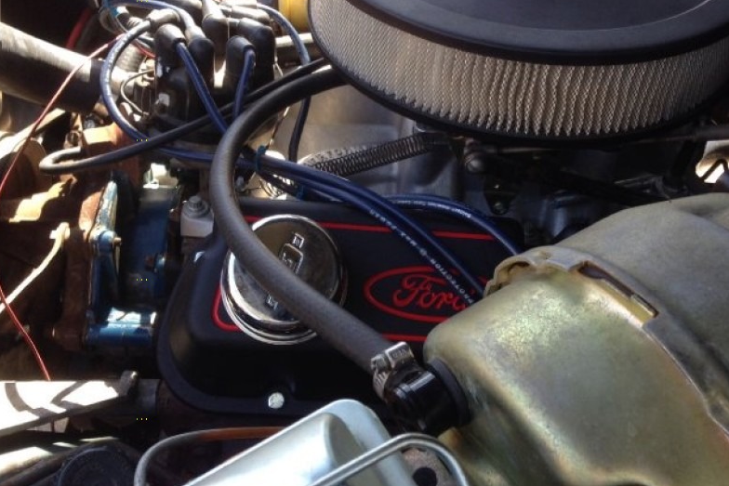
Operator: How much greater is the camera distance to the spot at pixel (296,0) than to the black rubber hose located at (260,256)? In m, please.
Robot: 0.368
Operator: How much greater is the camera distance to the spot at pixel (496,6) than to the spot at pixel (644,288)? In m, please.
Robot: 0.182
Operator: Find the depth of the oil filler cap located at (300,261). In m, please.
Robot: 0.849
